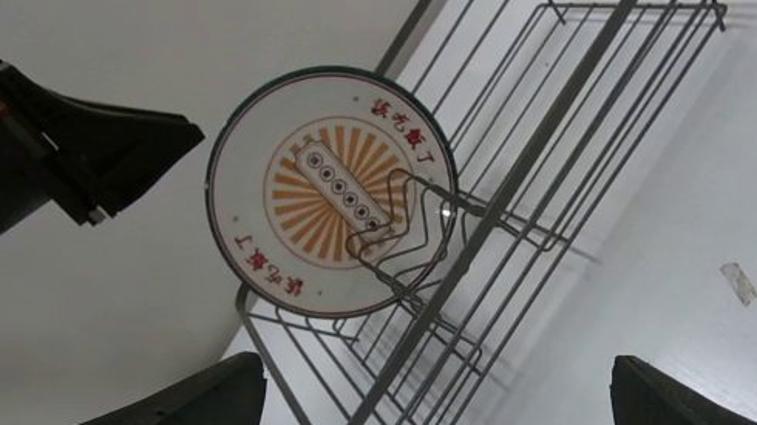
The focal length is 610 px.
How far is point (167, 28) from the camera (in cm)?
63.9
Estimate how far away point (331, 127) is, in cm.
44.2
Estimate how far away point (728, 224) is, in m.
0.364
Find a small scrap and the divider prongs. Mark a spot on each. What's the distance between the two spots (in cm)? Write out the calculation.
Small scrap: pixel (739, 282), depth ≈ 34.4 cm
Divider prongs: pixel (397, 227), depth ≈ 46.3 cm
Difference in the image plane ≈ 21.0 cm
Depth difference = 46.3 - 34.4 = 11.9 cm
Straight-line distance = √(difference in the image plane² + depth difference²) = √(21.0² + 11.9²) = 24.1 cm
